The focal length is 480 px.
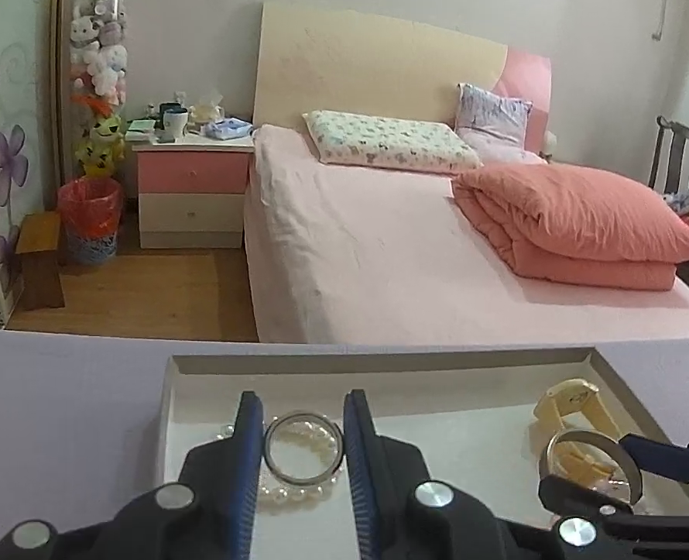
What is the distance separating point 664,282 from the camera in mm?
1283

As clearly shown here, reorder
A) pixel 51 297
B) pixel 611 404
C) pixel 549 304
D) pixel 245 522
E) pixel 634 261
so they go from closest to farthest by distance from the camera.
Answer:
1. pixel 245 522
2. pixel 611 404
3. pixel 549 304
4. pixel 634 261
5. pixel 51 297

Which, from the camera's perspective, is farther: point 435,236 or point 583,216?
point 435,236

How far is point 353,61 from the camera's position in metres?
1.937

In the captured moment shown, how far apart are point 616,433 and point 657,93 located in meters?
3.189

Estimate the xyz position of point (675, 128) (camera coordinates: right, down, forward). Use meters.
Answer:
(1.865, -0.840, 2.085)

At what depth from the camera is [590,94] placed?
93.12 inches

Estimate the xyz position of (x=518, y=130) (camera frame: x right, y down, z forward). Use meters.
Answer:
(0.857, -0.726, 2.138)

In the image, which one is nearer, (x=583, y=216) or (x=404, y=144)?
(x=583, y=216)

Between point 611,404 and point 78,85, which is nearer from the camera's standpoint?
point 611,404

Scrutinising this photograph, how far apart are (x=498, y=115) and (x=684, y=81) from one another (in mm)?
1676

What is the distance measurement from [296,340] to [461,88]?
158.2 centimetres

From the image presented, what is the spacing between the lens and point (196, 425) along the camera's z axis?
10.34 inches

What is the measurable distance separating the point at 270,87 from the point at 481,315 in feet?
4.594

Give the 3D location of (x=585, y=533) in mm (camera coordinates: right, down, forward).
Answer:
(42, 42, 64)

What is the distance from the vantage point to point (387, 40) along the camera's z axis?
1927 mm

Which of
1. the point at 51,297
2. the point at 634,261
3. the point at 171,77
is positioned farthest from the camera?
the point at 171,77

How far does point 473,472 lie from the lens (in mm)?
270

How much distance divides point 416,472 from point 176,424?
0.212 metres

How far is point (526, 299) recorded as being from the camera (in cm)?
112.9

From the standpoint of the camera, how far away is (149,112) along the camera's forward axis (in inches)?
73.07

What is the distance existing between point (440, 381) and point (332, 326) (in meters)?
0.593

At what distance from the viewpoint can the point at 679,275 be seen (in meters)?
2.201
